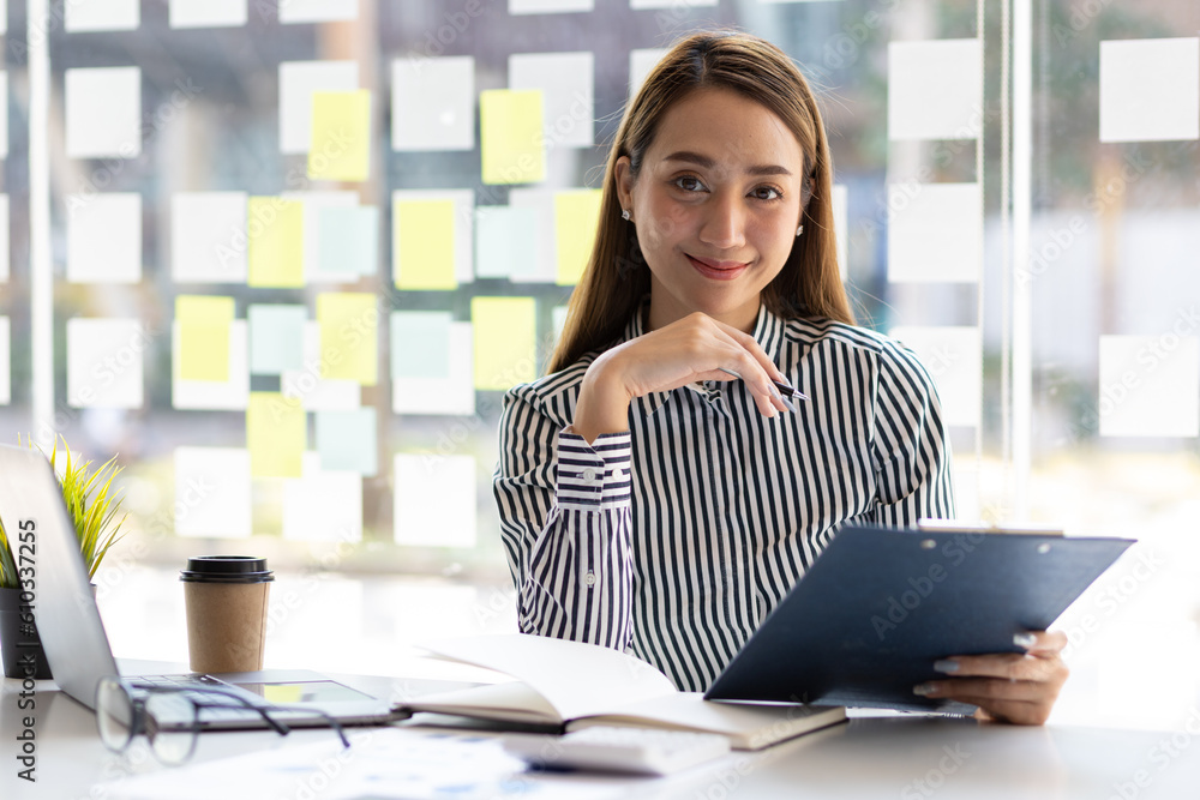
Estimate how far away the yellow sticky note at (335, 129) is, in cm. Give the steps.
Opposite edges: (340, 91), (338, 180)
True span ≈ 26.3 cm
Span in pixels = √((340 - 338)² + (180 - 91)²) = 89 px
Focal length ≈ 1240 px
Depth = focal length × true span / span in pixels = 1240 × 26.3 / 89 = 366.4 cm
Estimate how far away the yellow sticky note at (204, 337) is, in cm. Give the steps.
Opposite edges: (204, 295), (204, 380)
True span ≈ 26.2 cm
Span in pixels = 380 - 295 = 85 px
Depth = focal length × true span / span in pixels = 1240 × 26.2 / 85 = 382.2 cm
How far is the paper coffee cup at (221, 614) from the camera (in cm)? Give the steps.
Opposite edges: (222, 555), (222, 673)
True span ≈ 13.5 cm
Span in pixels = 673 - 555 = 118 px
Depth = focal length × true span / span in pixels = 1240 × 13.5 / 118 = 141.9 cm
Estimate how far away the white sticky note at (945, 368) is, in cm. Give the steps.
Opposite edges: (950, 326), (950, 426)
True span ≈ 26.2 cm
Span in pixels = 426 - 326 = 100 px
Depth = focal length × true span / span in pixels = 1240 × 26.2 / 100 = 324.9 cm
